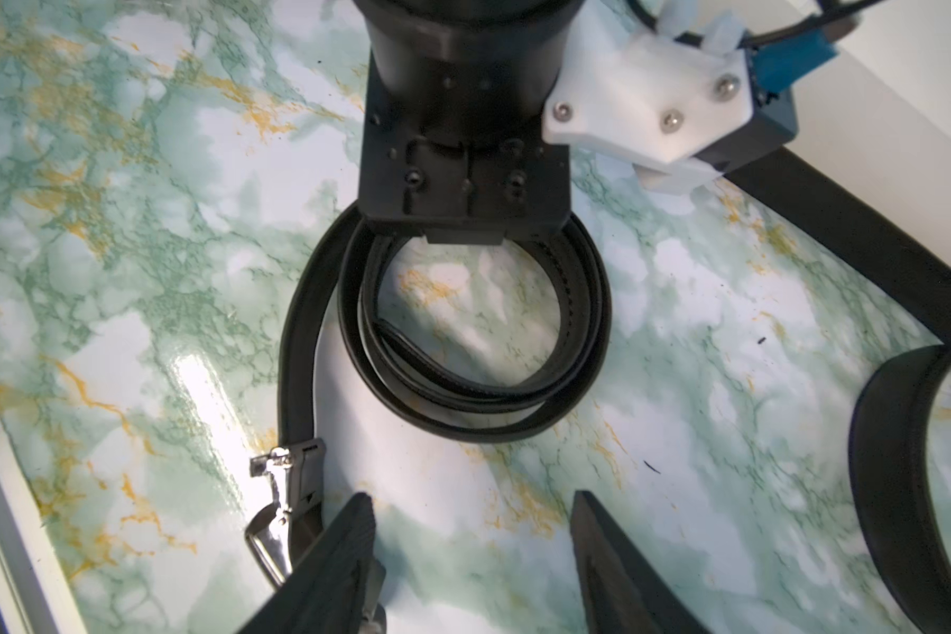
Query: Which side of the photo, top or bottom, should a crop start from so that the coiled belt seen at (462, 409) disappears before the buckle seen at (277, 515)?
Result: top
Query: For someone facing the lens head-on, which arm, right or left, would have to reach across their body to touch the buckle seen at (277, 515)?
Result: left
Query: If the gripper ignored the item closer to the image's top edge, which of the buckle seen at (277, 515) or the coiled belt seen at (462, 409) would it pick?
Result: the buckle
Query: If the gripper needs to retreat from the buckle seen at (277, 515), does it go left or right from the camera's viewpoint?
Result: right
